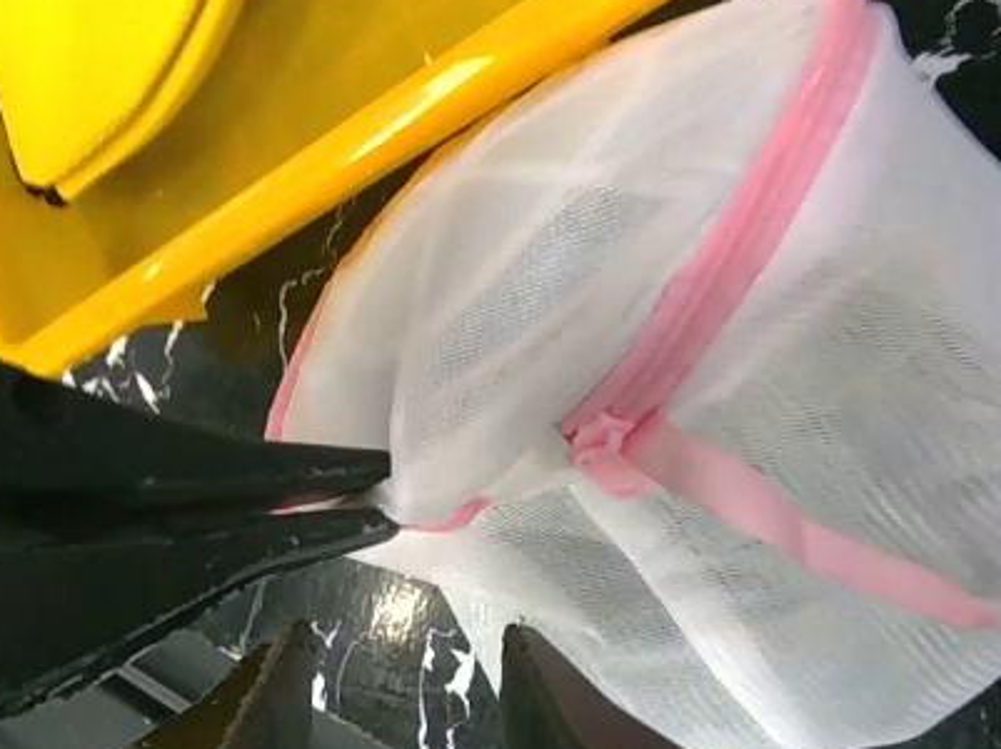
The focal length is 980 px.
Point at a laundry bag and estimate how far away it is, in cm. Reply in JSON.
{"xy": [755, 398], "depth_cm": 16.2}
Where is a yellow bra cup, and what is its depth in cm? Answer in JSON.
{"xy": [98, 6], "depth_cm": 27.2}
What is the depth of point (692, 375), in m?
0.156
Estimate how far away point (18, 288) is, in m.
0.317
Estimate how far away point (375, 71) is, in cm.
28.6
